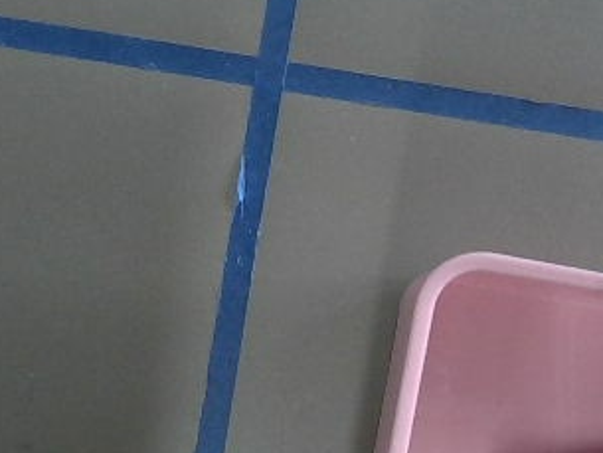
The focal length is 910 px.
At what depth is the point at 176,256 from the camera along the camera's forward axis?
1.032 ft

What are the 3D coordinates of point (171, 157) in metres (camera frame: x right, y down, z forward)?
(-0.045, -0.024, 0.314)

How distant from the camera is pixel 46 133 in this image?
1.030ft

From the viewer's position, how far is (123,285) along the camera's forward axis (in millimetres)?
315

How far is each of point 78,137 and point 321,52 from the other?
0.088 meters

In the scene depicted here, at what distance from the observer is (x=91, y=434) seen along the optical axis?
0.316m

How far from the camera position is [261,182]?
1.030 feet

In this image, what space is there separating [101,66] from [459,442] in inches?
7.01

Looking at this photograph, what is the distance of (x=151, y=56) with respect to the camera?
313 mm

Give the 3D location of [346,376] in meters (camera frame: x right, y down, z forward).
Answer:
(0.016, 0.052, 0.315)

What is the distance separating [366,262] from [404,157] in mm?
38

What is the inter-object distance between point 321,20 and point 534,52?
0.241 ft

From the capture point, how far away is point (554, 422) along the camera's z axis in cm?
31.4

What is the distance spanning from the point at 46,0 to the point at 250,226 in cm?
10.3

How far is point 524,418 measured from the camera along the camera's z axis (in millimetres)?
314

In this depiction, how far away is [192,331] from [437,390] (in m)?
0.087

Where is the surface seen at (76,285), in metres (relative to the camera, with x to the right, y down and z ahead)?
(-0.078, 0.020, 0.315)

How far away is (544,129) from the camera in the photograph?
1.029ft
